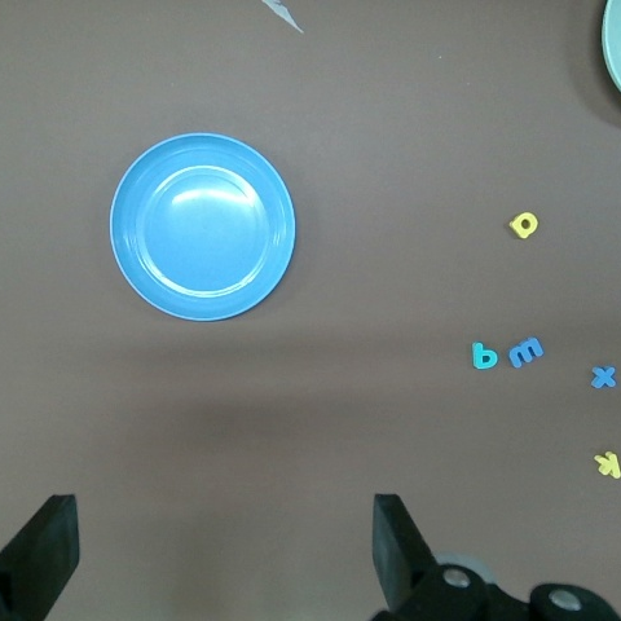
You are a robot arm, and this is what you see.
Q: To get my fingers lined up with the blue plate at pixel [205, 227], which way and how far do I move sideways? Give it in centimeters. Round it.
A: 5 cm left
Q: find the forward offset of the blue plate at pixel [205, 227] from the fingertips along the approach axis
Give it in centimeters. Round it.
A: 40 cm
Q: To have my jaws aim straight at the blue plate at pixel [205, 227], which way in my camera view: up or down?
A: up
